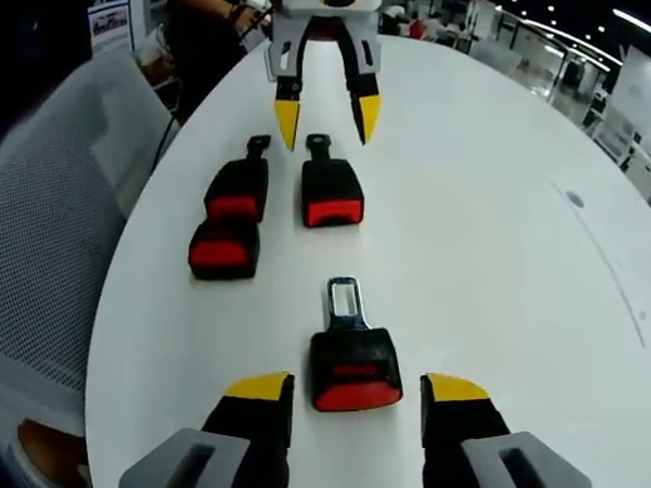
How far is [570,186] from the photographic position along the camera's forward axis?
1.011 ft

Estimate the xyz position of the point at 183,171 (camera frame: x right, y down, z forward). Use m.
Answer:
(-0.178, -0.090, 0.290)

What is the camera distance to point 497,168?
0.308 meters

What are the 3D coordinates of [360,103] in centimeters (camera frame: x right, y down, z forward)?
(3.0, -12.7, 21.5)

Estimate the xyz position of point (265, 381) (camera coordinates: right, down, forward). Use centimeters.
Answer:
(-2.4, 5.3, 9.1)

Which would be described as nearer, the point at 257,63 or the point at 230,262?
the point at 230,262

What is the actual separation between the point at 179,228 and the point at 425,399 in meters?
0.243

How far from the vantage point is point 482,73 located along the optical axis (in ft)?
2.500

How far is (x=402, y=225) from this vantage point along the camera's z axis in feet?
0.773

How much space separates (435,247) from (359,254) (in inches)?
2.74

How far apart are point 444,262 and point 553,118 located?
84.4 centimetres

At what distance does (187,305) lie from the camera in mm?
184

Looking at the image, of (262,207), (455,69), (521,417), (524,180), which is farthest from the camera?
(455,69)

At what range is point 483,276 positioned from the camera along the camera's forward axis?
201 mm

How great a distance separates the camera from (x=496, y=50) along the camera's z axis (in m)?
1.030

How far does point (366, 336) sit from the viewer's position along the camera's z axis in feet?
0.471

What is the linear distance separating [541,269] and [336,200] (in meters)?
0.218

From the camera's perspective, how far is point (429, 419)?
7.0 cm

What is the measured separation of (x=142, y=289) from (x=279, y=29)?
25.3cm

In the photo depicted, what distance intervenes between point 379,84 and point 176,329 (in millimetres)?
556

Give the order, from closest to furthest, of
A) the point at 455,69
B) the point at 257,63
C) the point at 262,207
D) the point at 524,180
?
the point at 262,207 < the point at 524,180 < the point at 257,63 < the point at 455,69

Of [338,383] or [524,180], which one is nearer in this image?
[338,383]
